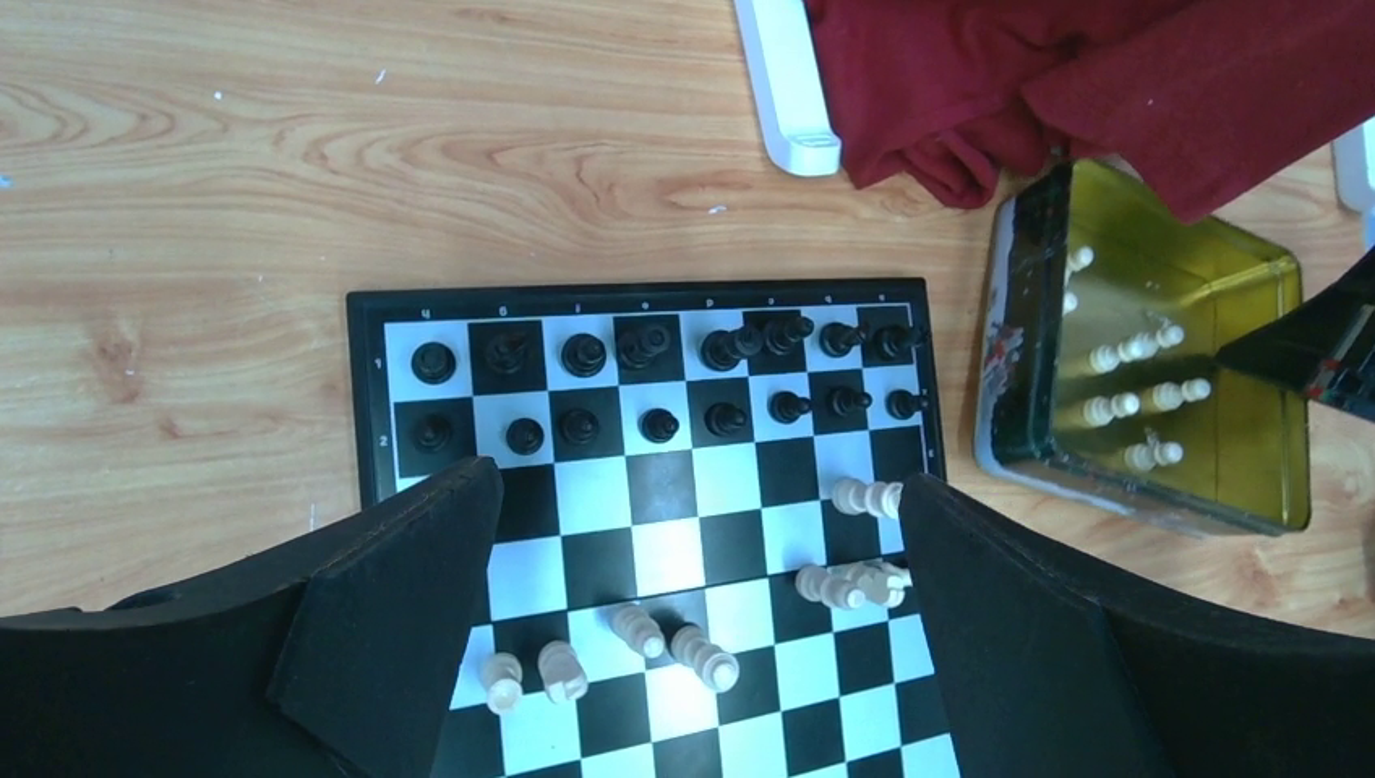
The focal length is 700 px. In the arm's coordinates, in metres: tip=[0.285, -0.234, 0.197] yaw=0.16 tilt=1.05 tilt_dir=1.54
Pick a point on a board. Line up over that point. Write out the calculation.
Board: pixel (675, 525)
Spot straight below the gripper: (576, 487)
Offset right in the image ≈ 0.045 m
Offset up in the image ≈ -0.016 m
Image right, in the arm's axes = (cos(yaw), sin(yaw)) = (cos(0.16), sin(0.16)) = (0.987, 0.159)
Image up, in the arm's axes = (-sin(yaw), cos(yaw)) = (-0.159, 0.987)
Move = offset right × image right + offset up × image up = 0.045 × (0.987, 0.159) + (-0.016) × (-0.159, 0.987) = (0.047, -0.009) m
Target = tip + move = (0.285, -0.234) + (0.047, -0.009) = (0.332, -0.243) m
Length of the move = √(0.047² + (-0.009)²) = 0.048 m
Already lined up (within 0.02 m)? 0.048 ≥ 0.02, so no
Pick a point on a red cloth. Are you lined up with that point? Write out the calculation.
Red cloth: pixel (1205, 88)
Spot straight below the gripper: (576, 487)
Offset right in the image ≈ 0.214 m
Offset up in the image ≈ 0.158 m
Image right, in the arm's axes = (cos(yaw), sin(yaw)) = (cos(0.16), sin(0.16)) = (0.987, 0.159)
Image up, in the arm's axes = (-sin(yaw), cos(yaw)) = (-0.159, 0.987)
Move = offset right × image right + offset up × image up = 0.214 × (0.987, 0.159) + 0.158 × (-0.159, 0.987) = (0.186, 0.190) m
Target = tip + move = (0.285, -0.234) + (0.186, 0.190) = (0.471, -0.044) m
Length of the move = √(0.186² + 0.190²) = 0.266 m
Lined up (within 0.02 m)? 0.266 ≥ 0.02, so no
